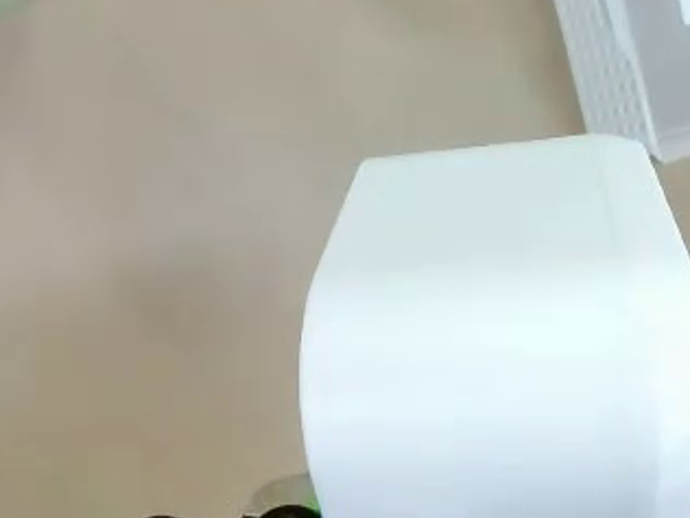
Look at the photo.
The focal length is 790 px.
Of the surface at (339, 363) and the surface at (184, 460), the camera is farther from the surface at (184, 460).
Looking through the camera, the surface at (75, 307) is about 388 millimetres away.
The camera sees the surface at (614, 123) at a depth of 436 millimetres.
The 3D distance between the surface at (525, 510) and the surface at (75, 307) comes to 339 millimetres.
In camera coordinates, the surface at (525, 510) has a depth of 88 millimetres.
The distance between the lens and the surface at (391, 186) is 113 millimetres.
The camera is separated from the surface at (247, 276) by 412 millimetres.
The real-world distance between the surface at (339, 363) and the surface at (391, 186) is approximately 33 millimetres.
